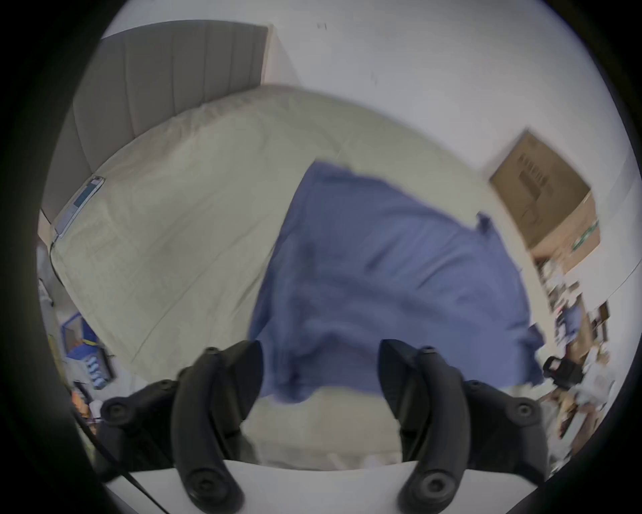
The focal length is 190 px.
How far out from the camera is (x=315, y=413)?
0.14m

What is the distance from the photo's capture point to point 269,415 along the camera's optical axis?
12.9 centimetres

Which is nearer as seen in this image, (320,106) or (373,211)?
(373,211)

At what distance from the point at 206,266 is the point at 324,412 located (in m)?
0.19

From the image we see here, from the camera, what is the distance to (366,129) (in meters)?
0.51

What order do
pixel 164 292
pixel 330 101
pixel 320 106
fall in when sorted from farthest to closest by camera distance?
pixel 330 101 > pixel 320 106 > pixel 164 292

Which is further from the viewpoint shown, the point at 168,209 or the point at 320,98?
the point at 320,98

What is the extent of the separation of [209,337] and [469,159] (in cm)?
138.8

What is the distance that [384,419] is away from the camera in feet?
0.48

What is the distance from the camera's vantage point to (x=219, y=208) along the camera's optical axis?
22.1cm

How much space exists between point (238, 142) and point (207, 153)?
2.68 inches

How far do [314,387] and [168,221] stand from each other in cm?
26.0

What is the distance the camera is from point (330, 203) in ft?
0.88

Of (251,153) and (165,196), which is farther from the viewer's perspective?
(251,153)

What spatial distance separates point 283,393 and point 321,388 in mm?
37

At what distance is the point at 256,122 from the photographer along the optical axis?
0.37 meters

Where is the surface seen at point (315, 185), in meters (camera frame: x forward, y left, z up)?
(0.283, 0.010, 0.114)

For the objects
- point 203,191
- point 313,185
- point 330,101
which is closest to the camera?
point 203,191

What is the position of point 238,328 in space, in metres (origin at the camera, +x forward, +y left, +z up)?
(0.159, 0.078, -0.066)

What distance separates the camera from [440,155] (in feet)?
2.12

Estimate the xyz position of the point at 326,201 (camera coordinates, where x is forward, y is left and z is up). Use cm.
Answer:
(26.9, -0.8, 8.3)

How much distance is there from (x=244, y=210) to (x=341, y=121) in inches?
18.89

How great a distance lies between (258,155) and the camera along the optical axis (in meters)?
0.30
